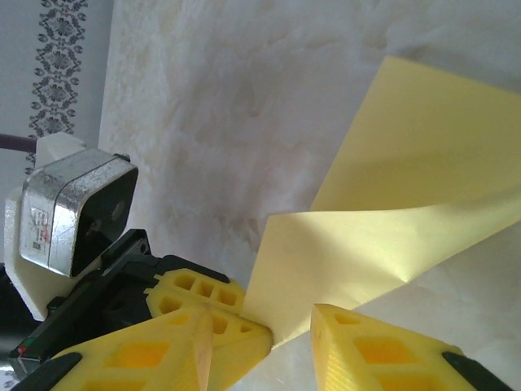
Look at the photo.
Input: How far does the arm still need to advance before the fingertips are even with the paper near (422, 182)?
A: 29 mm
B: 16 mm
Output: A: 29 mm
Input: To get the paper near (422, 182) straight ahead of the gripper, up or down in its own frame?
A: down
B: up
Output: B: up
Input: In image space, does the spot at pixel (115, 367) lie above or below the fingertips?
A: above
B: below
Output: B: below
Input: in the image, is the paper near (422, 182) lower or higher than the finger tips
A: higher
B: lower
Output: A: higher
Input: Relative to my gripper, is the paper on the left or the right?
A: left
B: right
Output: B: right
